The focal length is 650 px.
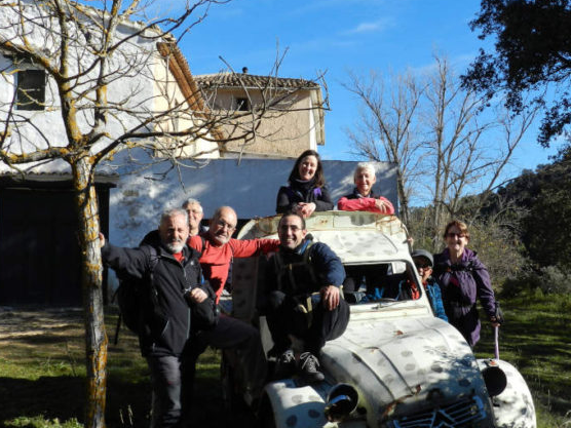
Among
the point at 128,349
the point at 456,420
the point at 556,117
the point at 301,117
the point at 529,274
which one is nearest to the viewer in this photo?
the point at 456,420

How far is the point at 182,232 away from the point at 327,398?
1.66 m

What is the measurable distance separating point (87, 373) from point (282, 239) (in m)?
1.85

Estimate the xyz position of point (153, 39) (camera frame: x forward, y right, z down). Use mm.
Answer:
(4382, -875, -1162)

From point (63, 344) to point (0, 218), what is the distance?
21.1ft

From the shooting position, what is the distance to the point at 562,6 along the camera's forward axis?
1122 cm

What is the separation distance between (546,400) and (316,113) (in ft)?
71.4

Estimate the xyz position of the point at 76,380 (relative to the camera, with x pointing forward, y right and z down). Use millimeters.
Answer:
(7620, -2414, 1929)

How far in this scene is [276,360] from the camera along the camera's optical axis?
4936 millimetres

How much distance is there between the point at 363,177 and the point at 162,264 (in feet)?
8.93

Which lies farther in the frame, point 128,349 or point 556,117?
point 556,117

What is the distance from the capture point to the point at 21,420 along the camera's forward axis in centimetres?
619

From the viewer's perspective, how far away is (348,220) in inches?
244

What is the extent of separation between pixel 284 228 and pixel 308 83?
1.22m

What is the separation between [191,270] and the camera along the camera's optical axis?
5052 millimetres

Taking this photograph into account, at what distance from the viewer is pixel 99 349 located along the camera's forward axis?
4.09m

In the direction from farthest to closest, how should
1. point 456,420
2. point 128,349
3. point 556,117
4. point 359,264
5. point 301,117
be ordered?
point 301,117
point 556,117
point 128,349
point 359,264
point 456,420

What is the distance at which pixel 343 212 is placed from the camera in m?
6.15

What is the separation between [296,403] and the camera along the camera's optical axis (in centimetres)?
429

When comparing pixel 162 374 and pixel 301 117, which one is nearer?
pixel 162 374

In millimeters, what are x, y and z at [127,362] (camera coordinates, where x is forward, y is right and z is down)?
(8584, -2060, 1953)

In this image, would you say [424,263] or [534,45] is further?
[534,45]

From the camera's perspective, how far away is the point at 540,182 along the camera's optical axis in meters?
21.2
